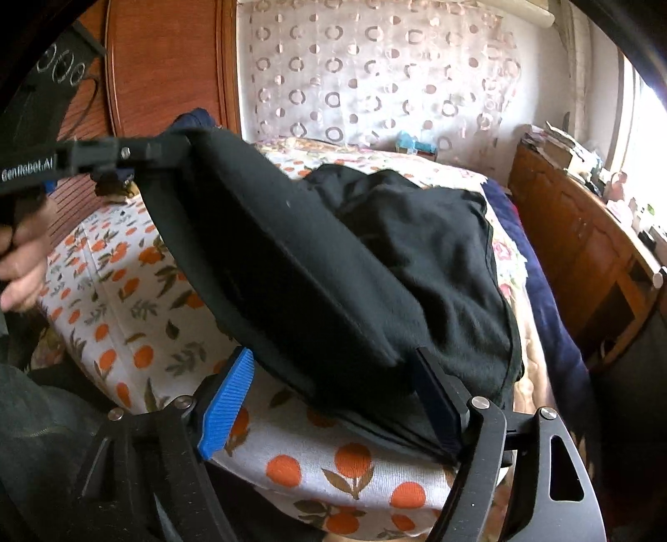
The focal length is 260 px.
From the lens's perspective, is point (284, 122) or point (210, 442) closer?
point (210, 442)

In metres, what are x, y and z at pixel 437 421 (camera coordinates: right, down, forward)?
(0.038, 0.049, 0.077)

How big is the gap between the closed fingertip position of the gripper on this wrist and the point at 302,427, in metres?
0.096

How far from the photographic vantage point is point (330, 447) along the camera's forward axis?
17.3 cm

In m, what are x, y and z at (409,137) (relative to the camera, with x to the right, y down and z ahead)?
(0.582, -1.087, 1.642)

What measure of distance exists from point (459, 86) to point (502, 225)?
4.145ft

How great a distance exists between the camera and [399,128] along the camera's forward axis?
5.474 feet

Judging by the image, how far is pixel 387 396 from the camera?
0.113 m

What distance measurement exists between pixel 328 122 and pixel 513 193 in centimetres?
154.8

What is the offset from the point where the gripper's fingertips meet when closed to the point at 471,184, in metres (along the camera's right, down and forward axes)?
(0.706, -0.539, 0.977)

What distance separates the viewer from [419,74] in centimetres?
131.4

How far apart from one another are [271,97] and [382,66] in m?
0.928

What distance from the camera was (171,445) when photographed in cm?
5.1

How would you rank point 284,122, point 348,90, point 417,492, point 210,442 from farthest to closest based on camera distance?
point 284,122, point 348,90, point 417,492, point 210,442

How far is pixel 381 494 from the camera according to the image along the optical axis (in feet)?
0.480

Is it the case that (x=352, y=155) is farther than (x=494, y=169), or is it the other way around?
(x=494, y=169)

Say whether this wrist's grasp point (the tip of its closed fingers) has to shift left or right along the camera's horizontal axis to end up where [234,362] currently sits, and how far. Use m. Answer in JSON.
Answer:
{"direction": "left", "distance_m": 0.042}

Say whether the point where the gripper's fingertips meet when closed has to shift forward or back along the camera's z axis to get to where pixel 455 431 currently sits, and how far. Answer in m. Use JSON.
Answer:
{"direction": "back", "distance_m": 0.064}

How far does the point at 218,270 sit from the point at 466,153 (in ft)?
6.893

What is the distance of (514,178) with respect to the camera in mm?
1508

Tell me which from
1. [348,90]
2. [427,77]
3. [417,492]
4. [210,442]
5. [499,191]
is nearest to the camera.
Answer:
[210,442]

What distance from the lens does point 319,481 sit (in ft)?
0.505

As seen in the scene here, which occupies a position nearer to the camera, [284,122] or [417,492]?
[417,492]

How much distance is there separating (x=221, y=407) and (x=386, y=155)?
1511 millimetres

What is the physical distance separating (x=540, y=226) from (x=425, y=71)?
1315 millimetres

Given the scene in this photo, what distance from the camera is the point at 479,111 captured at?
52.95 inches

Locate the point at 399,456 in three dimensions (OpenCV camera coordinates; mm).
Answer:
(54, 136, 167)
